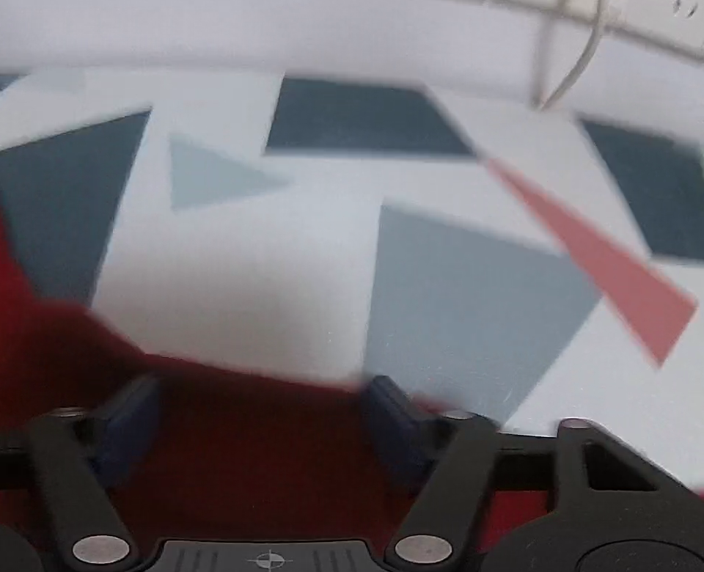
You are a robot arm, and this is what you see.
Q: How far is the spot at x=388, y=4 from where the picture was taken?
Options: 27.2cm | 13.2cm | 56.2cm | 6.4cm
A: 27.2cm
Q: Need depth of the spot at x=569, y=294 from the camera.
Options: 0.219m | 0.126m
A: 0.219m
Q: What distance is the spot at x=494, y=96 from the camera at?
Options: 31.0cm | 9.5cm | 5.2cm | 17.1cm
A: 31.0cm
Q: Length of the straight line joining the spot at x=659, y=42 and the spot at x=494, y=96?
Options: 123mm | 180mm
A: 123mm
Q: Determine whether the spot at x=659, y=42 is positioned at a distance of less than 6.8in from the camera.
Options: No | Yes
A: No
